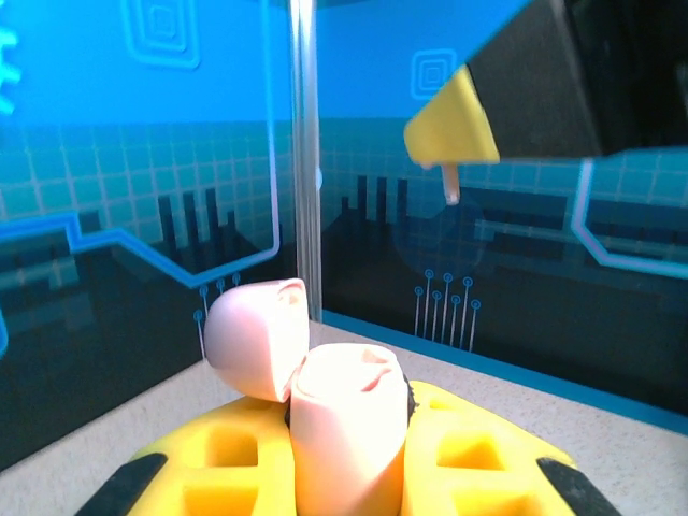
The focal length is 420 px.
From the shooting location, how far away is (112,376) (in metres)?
0.603

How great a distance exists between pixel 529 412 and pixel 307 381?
2.062ft

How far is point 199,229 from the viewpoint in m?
0.688

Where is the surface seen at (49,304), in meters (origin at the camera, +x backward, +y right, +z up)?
(-0.520, -0.369, -0.059)

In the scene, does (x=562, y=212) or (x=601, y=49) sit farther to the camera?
(x=562, y=212)

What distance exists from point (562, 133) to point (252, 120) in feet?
2.206

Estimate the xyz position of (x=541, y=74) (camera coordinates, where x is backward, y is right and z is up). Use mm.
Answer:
(-137, 65, 60)

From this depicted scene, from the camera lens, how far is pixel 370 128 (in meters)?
0.765

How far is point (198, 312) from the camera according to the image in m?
0.714

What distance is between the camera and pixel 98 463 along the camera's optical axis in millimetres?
513

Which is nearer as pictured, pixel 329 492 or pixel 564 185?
pixel 329 492

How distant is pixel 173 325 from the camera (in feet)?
2.222

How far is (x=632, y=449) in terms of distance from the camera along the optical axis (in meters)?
0.530

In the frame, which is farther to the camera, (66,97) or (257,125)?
(257,125)

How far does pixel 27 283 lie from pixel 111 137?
0.210 metres

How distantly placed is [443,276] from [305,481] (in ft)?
2.367

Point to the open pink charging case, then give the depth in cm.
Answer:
(347,430), 6.3 cm

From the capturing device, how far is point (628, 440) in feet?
1.793
